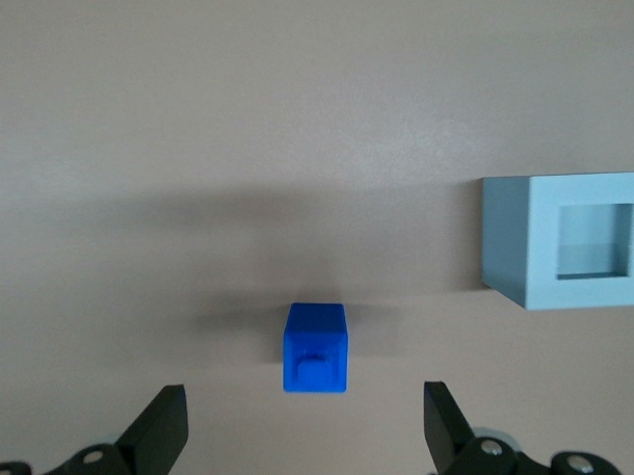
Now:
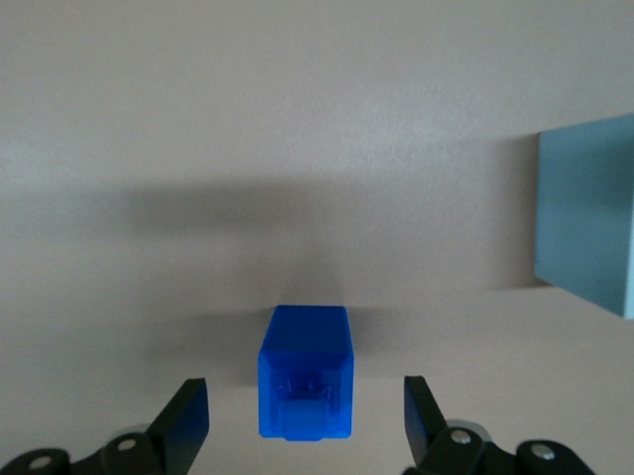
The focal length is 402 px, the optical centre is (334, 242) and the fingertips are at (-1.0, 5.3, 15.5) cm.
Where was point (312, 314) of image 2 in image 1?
[317, 308]
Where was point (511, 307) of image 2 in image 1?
[466, 304]
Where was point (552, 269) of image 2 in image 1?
[492, 277]
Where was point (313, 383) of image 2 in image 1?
[320, 352]
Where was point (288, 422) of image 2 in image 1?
[304, 378]
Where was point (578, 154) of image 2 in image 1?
[503, 198]
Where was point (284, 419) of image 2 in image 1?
[301, 376]
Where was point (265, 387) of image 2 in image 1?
[288, 356]
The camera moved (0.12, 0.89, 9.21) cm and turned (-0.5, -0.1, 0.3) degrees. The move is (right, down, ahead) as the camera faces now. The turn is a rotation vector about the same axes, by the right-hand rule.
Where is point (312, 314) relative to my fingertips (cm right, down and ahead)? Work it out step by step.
Match in image 1: (317, 308)
Lens distortion: small, but the parallax is too slight for a reliable depth
Depth by eye: about 24.2 cm
Right of the camera = (x - centre x) * depth / focal length = (312 - 334) * 24.2 / 402 = -1.3 cm
Down from the camera = (y - centre y) * depth / focal length = (314 - 242) * 24.2 / 402 = 4.3 cm
From the fingertips = (right, down, depth) - fingertips = (-1.3, 4.3, 24.2) - (-1.0, 5.3, 15.5) = (-0.3, -1.0, 8.7) cm
Between the fingers? no
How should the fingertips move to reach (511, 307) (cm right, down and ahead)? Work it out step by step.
Match in image 1: (466, 304)
Lens distortion: small
Without the rotation = (466, 304) rotated by (0.5, 0.1, -0.3) degrees = (467, 300)
Shift in x = 467 - 511 = -44 px
Pixels from centre = 467 - 334 = 133 px
Depth = (focal length * move right - pixels from centre * move ahead) / shift = (402 * 0.12 - 133 * 9.21) / (-44) = (48.24 - 1224.93) / (-44) = -1176.69 / (-44) = 26.7 cm
Right of the camera: about 11.9 cm
Down from the camera: about 4.3 cm
From the fingertips = (right, down, depth) - fingertips = (11.9, 4.3, 26.7) - (-1.0, 5.3, 15.5) = (12.9, -1.0, 11.2) cm
Between the fingers? no
